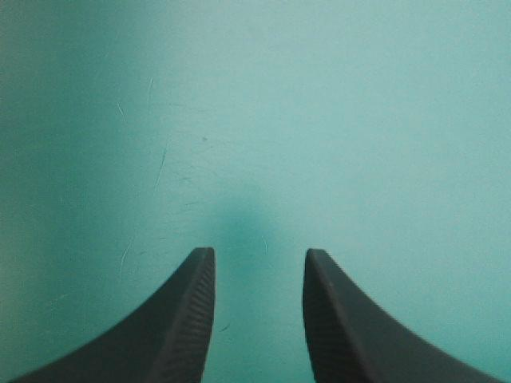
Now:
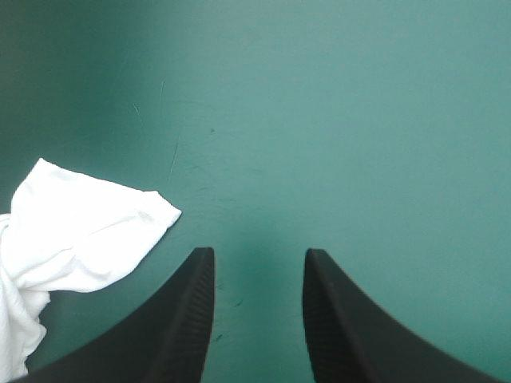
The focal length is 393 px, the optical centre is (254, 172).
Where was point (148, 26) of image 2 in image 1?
[135, 17]
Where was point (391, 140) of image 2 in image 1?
[396, 153]
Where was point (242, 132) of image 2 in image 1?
[237, 139]
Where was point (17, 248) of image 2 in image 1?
out of view
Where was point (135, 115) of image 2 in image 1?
[119, 117]
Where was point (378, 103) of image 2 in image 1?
[384, 113]
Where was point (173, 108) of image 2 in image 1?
[162, 111]
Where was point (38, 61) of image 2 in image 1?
[10, 53]
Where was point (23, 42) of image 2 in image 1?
out of view
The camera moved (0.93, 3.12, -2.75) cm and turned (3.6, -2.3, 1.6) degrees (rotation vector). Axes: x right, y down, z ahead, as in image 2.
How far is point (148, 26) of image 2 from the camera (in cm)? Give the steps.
Same point in image 1: (135, 17)
Lens distortion: small
Without the rotation = (135, 17) rotated by (-3.6, 2.3, -1.6) degrees = (151, 49)
Disparity in y = 49 − 26 = 23 px
Pixels from centre = 49 − 172 = -123 px
Depth = (focal length × move down − pixels from centre × move ahead) / disparity = (393 × 3.12 − (-123) × (-2.75)) / 23 = (1226.16 − 338.25) / 23 = 887.91 / 23 = 38.6 cm
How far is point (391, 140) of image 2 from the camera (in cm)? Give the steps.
Same point in image 1: (396, 153)
Lens distortion: small
Without the rotation = (396, 153) rotated by (-3.6, 2.3, -1.6) degrees = (414, 173)
Disparity in y = 173 − 140 = 33 px
Pixels from centre = 173 − 172 = 1 px
Depth = (focal length × move down − pixels from centre × move ahead) / disparity = (393 × 3.12 − 1 × (-2.75)) / 33 = (1226.16 − (-2.75)) / 33 = 1228.91 / 33 = 37.2 cm
